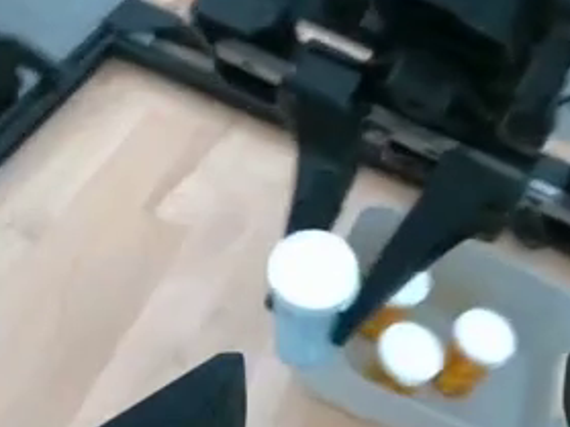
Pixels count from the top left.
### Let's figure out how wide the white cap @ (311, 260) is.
around 2.7 cm

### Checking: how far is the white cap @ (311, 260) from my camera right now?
around 19.8 cm

